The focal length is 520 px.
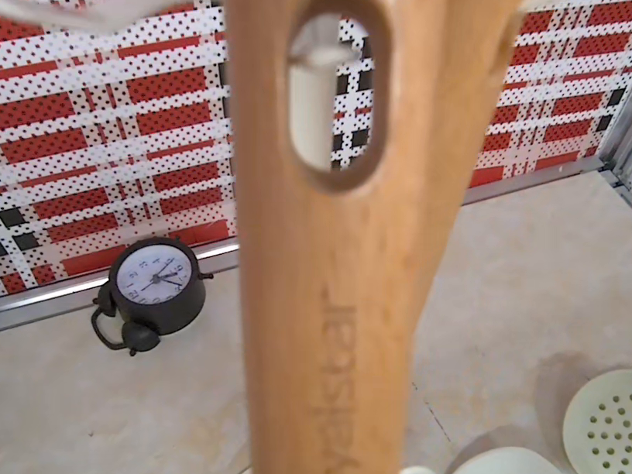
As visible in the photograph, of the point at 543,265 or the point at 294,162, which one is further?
the point at 543,265

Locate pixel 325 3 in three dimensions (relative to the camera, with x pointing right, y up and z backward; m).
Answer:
(0.001, 0.018, -0.048)

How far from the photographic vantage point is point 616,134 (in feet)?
2.322

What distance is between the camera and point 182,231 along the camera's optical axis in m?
0.608

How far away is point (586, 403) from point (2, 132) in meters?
0.542

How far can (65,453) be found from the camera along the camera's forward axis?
1.405 ft

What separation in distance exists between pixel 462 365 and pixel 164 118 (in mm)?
357

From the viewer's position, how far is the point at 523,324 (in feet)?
1.728

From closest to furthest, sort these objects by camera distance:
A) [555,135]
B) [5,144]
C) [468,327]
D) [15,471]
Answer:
[15,471]
[5,144]
[468,327]
[555,135]

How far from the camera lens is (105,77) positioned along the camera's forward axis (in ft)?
1.501

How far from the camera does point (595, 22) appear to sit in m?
0.590

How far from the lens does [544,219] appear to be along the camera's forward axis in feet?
2.050

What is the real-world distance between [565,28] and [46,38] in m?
0.499

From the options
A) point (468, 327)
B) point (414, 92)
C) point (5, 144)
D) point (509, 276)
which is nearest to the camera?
point (414, 92)

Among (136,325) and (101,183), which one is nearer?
(136,325)

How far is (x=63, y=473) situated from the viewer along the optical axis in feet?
1.366

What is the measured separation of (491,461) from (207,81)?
397 mm

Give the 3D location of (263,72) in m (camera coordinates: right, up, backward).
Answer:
(-0.005, 0.013, -0.049)

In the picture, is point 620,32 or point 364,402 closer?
point 364,402

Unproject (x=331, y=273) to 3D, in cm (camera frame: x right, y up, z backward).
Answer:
(0.2, -0.4, -5.1)

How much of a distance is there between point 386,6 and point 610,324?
1.891ft

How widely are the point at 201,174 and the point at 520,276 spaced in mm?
358

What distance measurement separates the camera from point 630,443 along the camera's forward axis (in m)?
0.416
